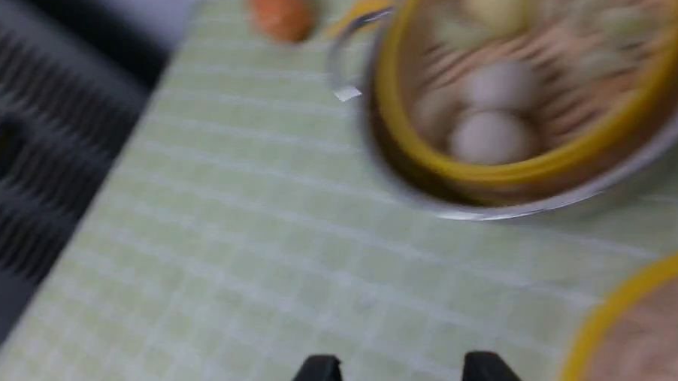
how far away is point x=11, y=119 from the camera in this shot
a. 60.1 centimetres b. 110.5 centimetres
b. 110.5 centimetres
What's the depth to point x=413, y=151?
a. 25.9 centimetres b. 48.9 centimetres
b. 48.9 centimetres
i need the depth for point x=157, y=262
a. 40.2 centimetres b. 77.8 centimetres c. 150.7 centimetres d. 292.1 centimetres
b. 77.8 centimetres
